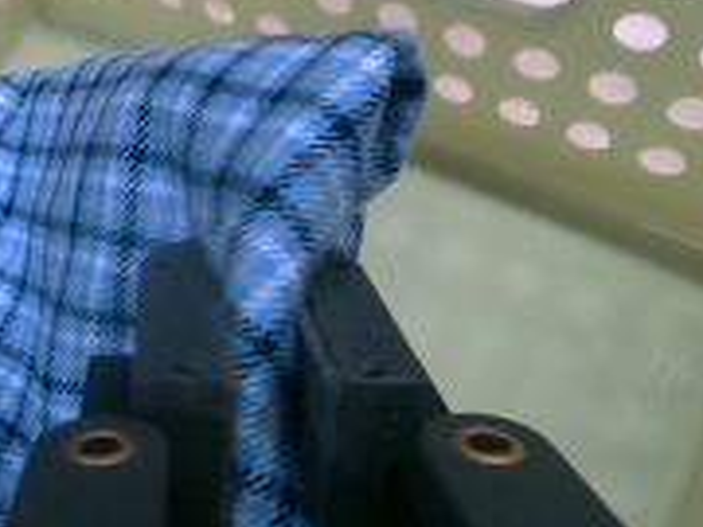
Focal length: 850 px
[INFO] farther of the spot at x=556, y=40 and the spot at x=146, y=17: spot at x=146, y=17
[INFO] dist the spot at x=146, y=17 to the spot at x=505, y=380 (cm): 12.7
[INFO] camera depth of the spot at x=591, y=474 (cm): 18.5
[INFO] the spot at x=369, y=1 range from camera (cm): 18.7
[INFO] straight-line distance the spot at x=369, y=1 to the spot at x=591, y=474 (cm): 10.8
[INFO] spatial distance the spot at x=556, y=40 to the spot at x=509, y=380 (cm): 7.0
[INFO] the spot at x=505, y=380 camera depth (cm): 19.3
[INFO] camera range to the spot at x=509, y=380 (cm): 19.2
